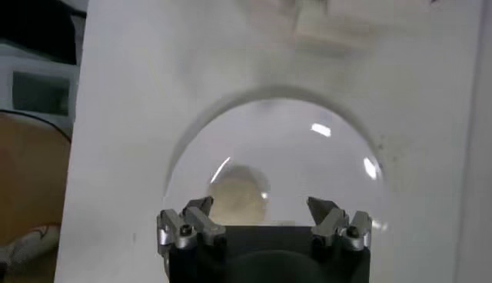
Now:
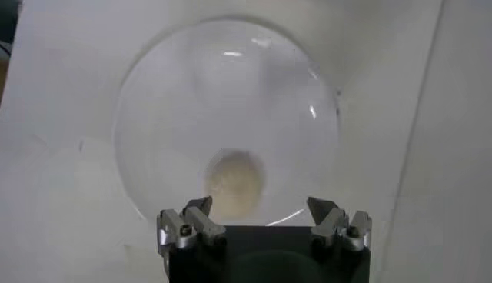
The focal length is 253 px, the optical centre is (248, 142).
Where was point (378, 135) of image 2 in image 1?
[431, 184]
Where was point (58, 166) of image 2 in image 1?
[117, 258]
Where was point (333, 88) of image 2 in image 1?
[376, 142]
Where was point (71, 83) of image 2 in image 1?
[121, 177]
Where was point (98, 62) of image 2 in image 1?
[143, 154]
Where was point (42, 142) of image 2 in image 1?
[101, 237]
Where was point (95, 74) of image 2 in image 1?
[142, 166]
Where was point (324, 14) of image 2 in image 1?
[357, 69]
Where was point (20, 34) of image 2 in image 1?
[75, 140]
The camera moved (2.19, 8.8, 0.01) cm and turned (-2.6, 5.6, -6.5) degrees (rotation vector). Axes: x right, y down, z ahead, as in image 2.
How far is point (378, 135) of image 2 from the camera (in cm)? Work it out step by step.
Same point in image 1: (431, 184)
Lens distortion: small
Without the rotation = (431, 184) rotated by (2.6, -5.6, 6.5) degrees = (390, 188)
Shift in y = 188 - 135 = 53 px
Pixels from centre = 188 - 142 = 46 px
Depth = (focal length × move down - pixels from centre × move ahead) / shift = (253 × 8.8 - 46 × 0.01) / 53 = (2226.4 - 0.46) / 53 = 2225.94 / 53 = 42.0 cm
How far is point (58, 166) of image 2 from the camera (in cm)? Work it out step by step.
Same point in image 1: (117, 258)
Lens distortion: small
Without the rotation = (117, 258) rotated by (2.6, -5.6, 6.5) degrees = (74, 233)
Shift in y = 233 - 166 = 67 px
Pixels from centre = 233 - 142 = 91 px
Depth = (focal length × move down - pixels from centre × move ahead) / shift = (253 × 8.8 - 91 × 0.01) / 67 = (2226.4 - 0.91) / 67 = 2225.49 / 67 = 33.2 cm
